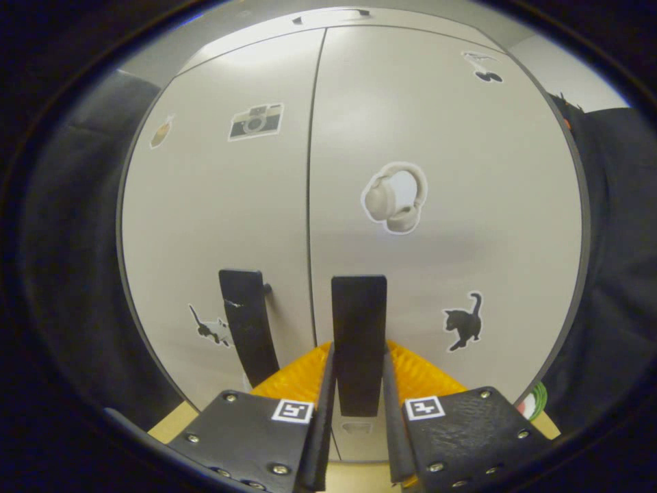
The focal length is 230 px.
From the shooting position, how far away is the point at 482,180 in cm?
12.4

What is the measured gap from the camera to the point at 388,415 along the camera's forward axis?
59 millimetres

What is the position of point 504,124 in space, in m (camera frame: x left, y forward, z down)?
(-0.147, 0.114, -0.124)

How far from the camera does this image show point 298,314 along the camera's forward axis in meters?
0.153

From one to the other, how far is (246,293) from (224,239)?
0.220 ft

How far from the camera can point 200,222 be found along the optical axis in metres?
0.164

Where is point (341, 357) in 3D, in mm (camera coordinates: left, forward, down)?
(-6, 119, 78)

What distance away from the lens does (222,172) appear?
159mm

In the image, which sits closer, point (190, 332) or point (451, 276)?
point (451, 276)

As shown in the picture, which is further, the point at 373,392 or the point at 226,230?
the point at 226,230

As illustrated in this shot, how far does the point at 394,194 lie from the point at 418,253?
4.8 centimetres

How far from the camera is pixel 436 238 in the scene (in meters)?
0.133

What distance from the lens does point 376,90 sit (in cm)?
13.3

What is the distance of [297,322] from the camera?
15.3 centimetres

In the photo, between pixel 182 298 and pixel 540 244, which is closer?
pixel 540 244

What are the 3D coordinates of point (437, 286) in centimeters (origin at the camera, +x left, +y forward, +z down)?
(-7.5, 13.5, 3.2)

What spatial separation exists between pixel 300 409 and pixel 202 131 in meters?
0.253

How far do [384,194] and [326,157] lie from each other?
0.051 m

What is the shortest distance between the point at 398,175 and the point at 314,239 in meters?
0.076

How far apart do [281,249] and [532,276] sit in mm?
203

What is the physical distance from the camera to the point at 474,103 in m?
0.118
